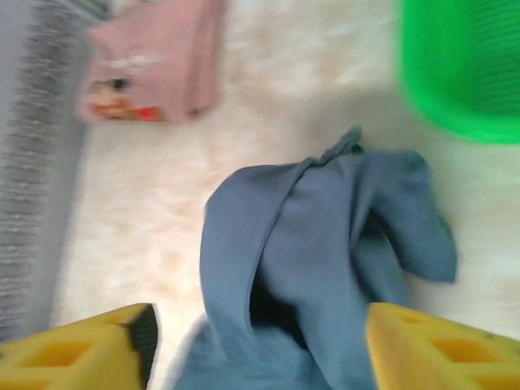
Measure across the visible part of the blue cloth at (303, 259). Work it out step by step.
True size ≈ 20.4 cm
Endpoints: (201, 259), (456, 259)
Size in the image = 456 − 201 = 255 px
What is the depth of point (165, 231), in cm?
46.5
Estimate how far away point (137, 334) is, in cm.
8.2
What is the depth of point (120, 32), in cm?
54.7
